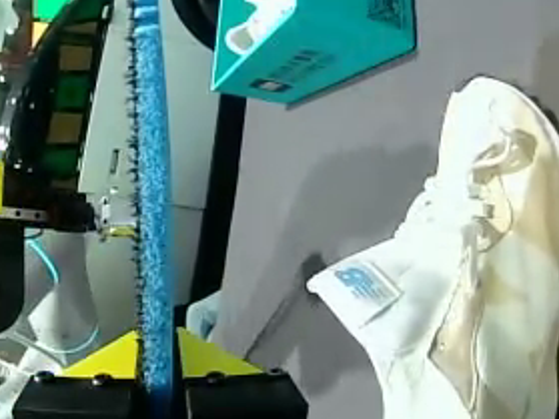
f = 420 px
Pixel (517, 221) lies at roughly 21.4 centimeters from the camera.
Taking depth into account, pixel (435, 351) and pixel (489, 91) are 16.3 centimeters apart.
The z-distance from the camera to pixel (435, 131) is 37.6 centimeters.
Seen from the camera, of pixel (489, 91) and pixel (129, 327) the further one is pixel (129, 327).
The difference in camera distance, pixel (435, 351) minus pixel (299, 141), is -48.7 centimeters.
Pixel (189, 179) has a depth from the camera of 257.1 centimeters.
